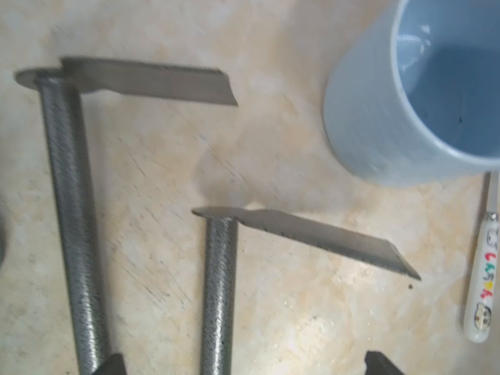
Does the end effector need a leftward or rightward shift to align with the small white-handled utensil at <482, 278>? right
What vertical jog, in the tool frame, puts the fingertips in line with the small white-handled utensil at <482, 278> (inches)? 1.9 down
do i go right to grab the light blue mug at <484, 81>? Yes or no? Yes.
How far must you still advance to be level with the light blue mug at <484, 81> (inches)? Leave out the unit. 4.6
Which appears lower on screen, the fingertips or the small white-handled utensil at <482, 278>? The fingertips.
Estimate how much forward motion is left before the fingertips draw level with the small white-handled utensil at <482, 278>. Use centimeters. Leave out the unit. 9.2
